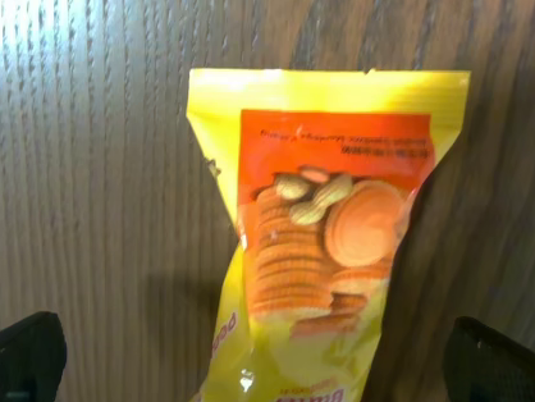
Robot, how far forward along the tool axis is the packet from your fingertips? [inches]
0.7 in
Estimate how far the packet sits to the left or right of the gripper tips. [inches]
0.7 in to the right
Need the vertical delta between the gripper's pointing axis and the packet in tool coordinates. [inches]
1.6 in up
